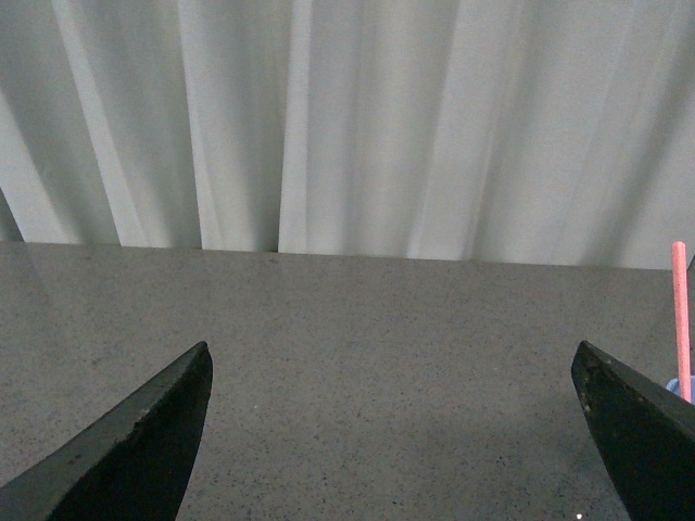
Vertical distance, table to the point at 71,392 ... 0 cm
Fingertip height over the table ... 26 cm
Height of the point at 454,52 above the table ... 29 cm
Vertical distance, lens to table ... 33 cm
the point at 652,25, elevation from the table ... 32 cm
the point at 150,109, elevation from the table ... 21 cm
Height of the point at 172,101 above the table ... 22 cm
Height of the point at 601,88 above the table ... 26 cm
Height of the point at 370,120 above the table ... 21 cm
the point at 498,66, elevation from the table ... 28 cm
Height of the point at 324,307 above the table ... 0 cm
